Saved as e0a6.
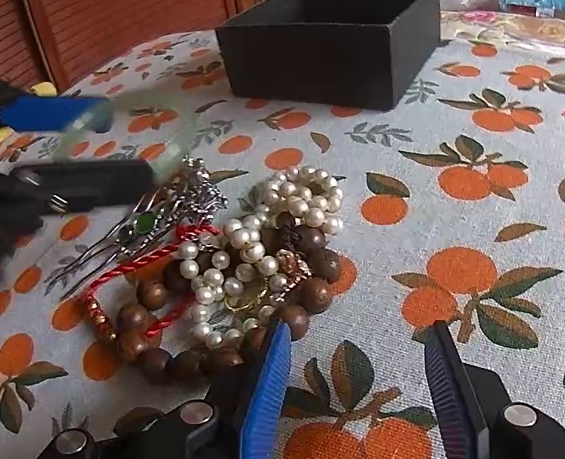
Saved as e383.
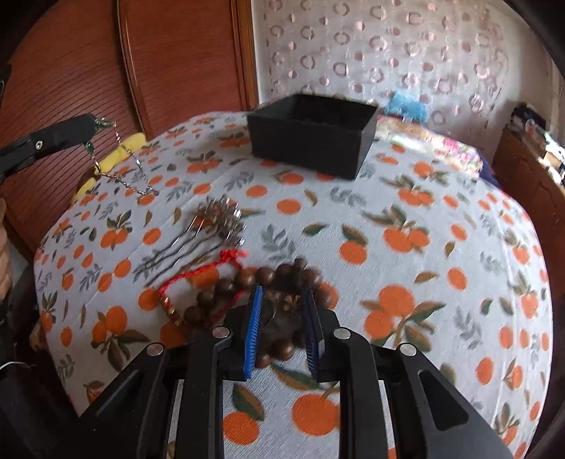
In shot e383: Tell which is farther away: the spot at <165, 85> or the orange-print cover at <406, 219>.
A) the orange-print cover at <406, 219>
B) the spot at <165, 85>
B
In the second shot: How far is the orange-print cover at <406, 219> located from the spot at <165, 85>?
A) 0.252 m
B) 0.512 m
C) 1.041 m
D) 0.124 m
C
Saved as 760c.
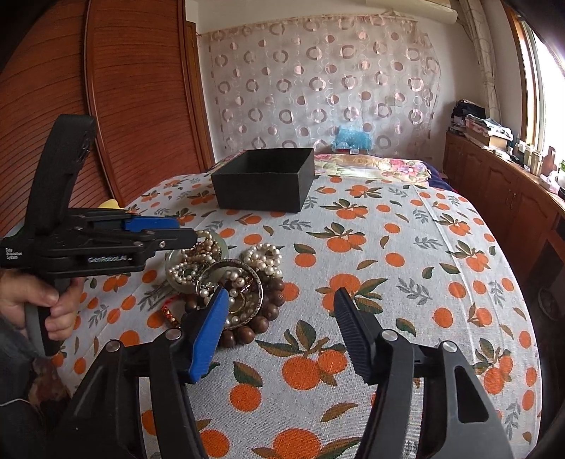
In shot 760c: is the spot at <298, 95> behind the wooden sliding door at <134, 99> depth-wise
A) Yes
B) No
A
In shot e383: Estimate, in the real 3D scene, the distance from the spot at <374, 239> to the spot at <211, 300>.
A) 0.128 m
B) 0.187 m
A
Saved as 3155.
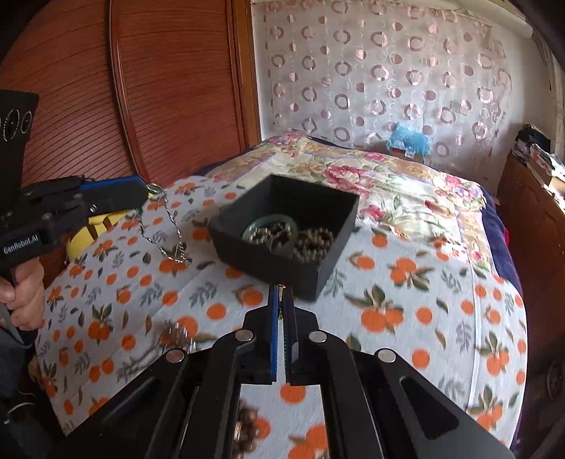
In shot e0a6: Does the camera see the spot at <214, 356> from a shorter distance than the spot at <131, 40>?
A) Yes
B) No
A
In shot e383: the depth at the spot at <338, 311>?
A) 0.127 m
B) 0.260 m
A
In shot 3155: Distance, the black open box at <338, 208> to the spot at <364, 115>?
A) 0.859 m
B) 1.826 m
B
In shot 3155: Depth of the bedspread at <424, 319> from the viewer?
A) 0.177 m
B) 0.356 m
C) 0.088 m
A
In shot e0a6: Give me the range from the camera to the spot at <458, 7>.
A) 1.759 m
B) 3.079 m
A
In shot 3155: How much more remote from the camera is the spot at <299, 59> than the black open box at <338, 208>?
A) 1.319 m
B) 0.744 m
A
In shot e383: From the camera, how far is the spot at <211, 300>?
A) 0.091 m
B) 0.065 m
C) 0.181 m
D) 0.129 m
D
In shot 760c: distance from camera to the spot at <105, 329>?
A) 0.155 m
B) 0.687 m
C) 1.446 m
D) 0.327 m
A
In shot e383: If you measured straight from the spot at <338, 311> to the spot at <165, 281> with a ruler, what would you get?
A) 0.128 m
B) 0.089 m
A
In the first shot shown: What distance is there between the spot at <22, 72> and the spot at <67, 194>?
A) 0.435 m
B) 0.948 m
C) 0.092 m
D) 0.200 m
B
